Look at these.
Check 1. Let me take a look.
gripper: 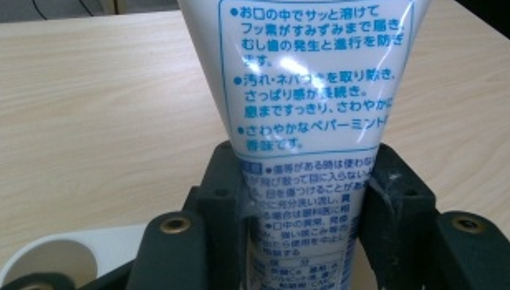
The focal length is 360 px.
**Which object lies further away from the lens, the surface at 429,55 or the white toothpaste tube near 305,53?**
The surface at 429,55

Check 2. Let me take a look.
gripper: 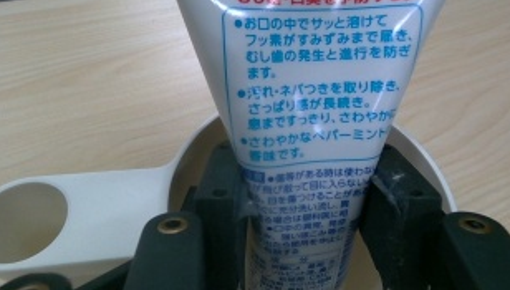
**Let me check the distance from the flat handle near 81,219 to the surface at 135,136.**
Approx. 145 millimetres

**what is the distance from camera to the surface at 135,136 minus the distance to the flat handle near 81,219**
Approx. 139 millimetres

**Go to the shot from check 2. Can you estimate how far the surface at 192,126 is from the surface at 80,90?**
Approx. 80 millimetres

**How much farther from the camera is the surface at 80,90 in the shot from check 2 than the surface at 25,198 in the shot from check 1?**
41 millimetres

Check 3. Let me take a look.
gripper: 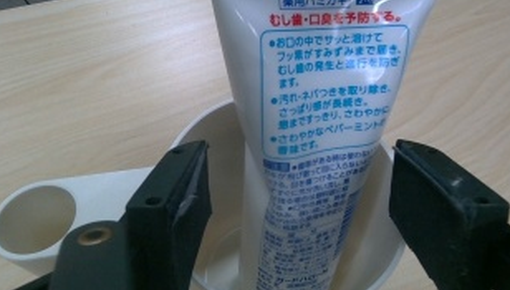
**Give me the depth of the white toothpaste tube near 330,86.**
Approx. 91 millimetres

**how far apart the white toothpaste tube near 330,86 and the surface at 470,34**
Approx. 313 millimetres

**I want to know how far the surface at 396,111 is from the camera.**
Approx. 261 millimetres

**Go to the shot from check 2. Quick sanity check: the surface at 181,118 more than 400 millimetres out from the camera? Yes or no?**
No

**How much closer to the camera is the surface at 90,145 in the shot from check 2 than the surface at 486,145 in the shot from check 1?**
75 millimetres

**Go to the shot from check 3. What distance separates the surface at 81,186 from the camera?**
Approx. 100 millimetres

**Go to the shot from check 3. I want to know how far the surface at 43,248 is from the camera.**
Approx. 108 millimetres

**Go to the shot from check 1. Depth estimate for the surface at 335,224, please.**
Approx. 85 millimetres

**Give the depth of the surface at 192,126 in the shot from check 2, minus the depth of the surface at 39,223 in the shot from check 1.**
38 millimetres

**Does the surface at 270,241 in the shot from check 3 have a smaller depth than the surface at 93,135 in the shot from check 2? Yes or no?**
Yes

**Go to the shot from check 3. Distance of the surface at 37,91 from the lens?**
Approx. 251 millimetres

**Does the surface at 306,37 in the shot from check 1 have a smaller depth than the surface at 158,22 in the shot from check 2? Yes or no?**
Yes

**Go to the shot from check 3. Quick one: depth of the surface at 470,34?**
Approx. 328 millimetres

